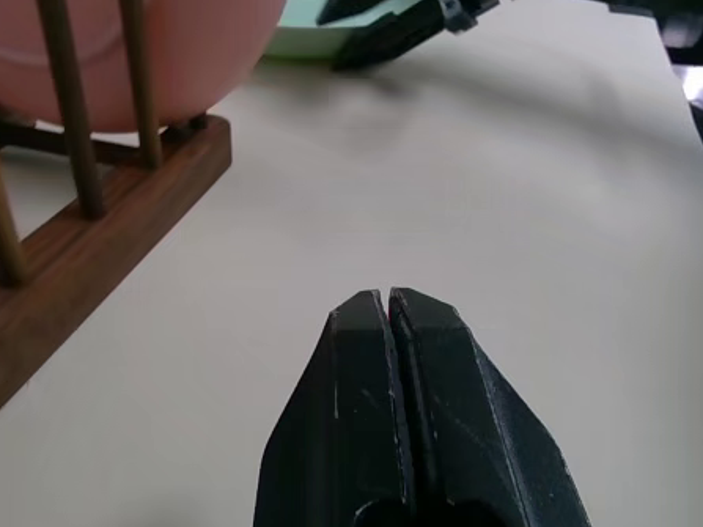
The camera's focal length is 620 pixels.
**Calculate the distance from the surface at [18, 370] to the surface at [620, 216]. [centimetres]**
around 23.7 cm

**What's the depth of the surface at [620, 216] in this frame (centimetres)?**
around 27.2 cm

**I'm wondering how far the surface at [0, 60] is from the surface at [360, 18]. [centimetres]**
around 23.6 cm

